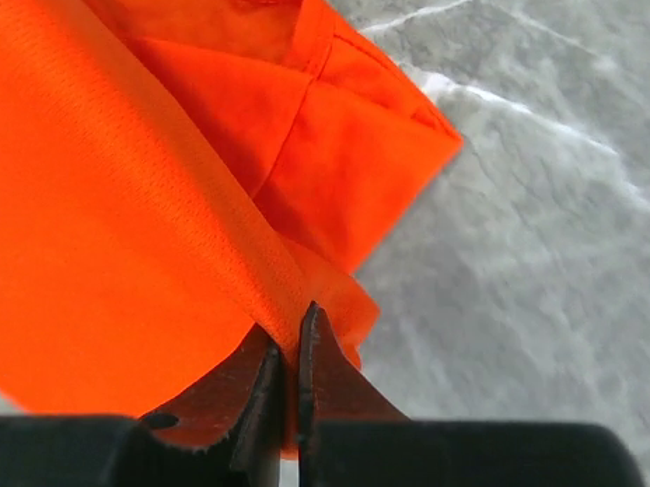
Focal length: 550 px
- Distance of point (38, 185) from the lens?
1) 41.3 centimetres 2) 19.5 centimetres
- 2
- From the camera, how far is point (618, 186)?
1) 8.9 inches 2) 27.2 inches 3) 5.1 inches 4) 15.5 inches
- 1
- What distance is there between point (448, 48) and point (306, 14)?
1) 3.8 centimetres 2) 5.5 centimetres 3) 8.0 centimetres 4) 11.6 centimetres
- 2
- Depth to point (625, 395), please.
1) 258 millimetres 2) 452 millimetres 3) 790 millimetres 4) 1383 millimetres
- 1
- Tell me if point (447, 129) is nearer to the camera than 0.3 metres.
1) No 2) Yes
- 2
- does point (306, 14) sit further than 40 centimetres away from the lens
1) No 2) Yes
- 1
